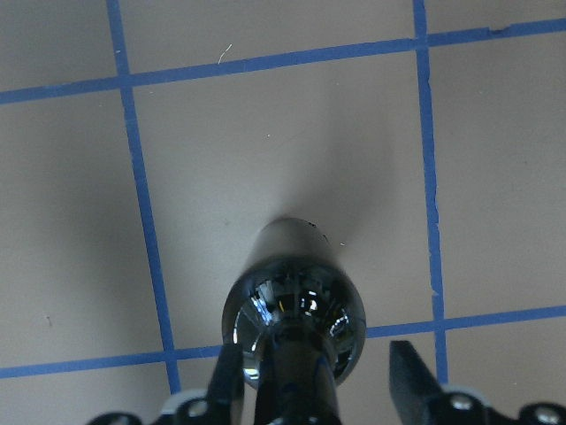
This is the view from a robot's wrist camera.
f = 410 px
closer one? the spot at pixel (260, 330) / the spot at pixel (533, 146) The spot at pixel (260, 330).
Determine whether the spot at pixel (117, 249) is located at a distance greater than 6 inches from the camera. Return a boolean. True
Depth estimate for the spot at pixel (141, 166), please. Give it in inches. About 13.5 inches.
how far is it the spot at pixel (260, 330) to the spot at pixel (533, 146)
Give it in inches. About 11.3 inches.
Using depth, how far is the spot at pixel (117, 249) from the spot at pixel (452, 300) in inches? About 11.6 inches.
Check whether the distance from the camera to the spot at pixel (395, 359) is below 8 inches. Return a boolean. True
